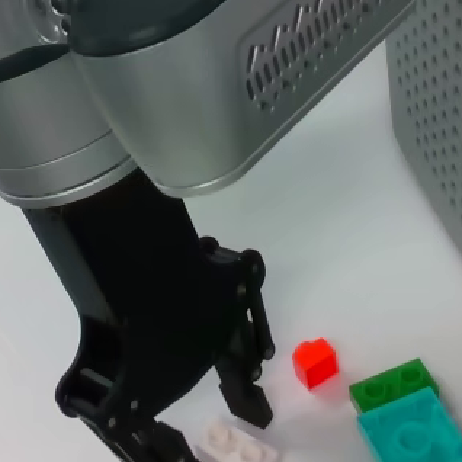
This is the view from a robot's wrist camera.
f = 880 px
From the image, the width of the red block @ (315, 358) is estimated at 0.017 m.
The straight-line distance between the smaller green brick @ (390, 387) and the small white block @ (247, 459) is 0.064 m.
Along the camera's viewing axis, the small white block @ (247, 459) is 0.355 m out.
